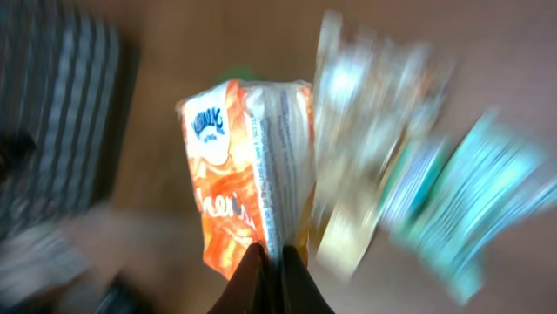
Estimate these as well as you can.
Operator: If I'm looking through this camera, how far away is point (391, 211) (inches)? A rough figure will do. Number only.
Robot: 11
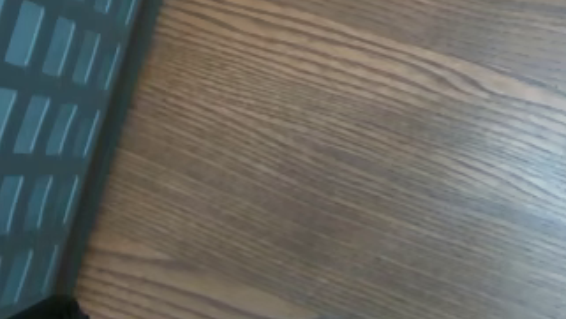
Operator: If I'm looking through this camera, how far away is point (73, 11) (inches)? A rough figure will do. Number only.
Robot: 11
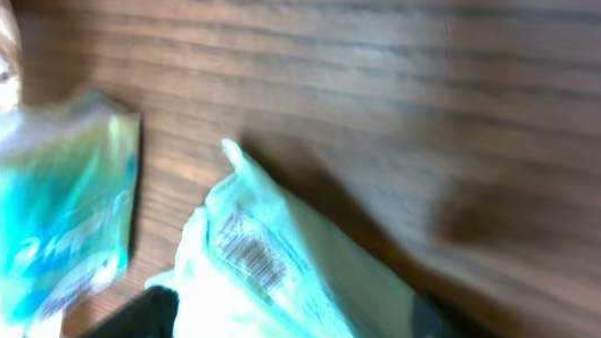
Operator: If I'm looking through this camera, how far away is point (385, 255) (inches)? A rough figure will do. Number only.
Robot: 4
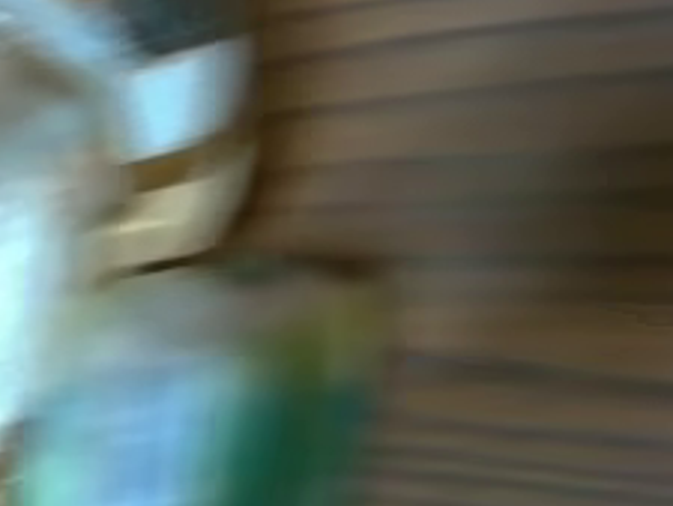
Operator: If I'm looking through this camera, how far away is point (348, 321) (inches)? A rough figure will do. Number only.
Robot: 6
